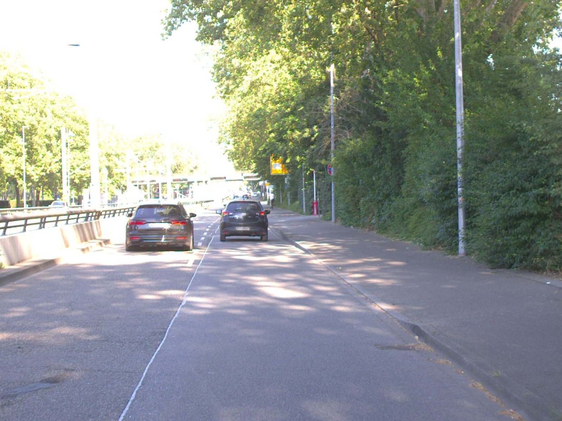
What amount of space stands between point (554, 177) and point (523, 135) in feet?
3.70

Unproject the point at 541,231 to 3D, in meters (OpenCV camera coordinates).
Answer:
(4.38, 0.36, 20.82)

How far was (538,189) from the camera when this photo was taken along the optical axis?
67.1 feet

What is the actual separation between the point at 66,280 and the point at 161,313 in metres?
6.47

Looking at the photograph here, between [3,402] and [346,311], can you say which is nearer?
[3,402]

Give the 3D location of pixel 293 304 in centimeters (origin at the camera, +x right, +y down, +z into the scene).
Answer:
(19, 139, 1838)

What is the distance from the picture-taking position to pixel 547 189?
67.3 ft

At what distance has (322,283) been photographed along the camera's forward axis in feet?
73.8

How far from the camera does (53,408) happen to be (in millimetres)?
8982

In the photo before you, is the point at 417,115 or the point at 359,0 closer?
the point at 417,115

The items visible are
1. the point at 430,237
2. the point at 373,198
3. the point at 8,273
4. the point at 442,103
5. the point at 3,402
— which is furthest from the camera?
the point at 373,198

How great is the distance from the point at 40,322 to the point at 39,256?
12.3m

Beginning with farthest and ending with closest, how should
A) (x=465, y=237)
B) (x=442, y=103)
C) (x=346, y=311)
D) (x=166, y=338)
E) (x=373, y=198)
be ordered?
(x=373, y=198)
(x=442, y=103)
(x=465, y=237)
(x=346, y=311)
(x=166, y=338)

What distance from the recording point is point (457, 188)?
27.5m

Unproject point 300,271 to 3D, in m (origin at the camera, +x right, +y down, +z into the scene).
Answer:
(0.41, 1.28, 26.28)

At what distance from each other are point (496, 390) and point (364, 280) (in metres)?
13.1

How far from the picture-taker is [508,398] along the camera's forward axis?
9.38 m

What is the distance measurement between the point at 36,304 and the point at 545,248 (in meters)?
8.41

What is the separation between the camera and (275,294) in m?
20.1

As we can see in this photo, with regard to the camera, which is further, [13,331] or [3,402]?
[13,331]

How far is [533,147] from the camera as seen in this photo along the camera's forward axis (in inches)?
818

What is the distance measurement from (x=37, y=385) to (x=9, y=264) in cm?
1386

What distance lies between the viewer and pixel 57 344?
43.1ft
